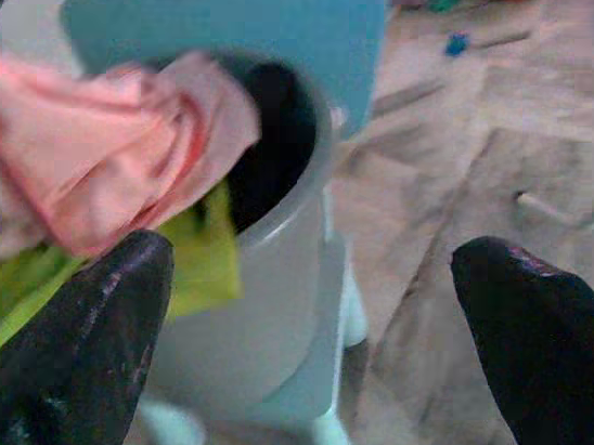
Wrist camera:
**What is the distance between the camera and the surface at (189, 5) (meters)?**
0.452 m from the camera.

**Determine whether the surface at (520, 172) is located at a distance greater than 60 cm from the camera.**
yes

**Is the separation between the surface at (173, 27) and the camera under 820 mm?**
yes

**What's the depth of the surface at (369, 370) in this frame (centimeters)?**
It's 77.3 cm away.

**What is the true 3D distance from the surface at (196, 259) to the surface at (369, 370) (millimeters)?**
~617 mm

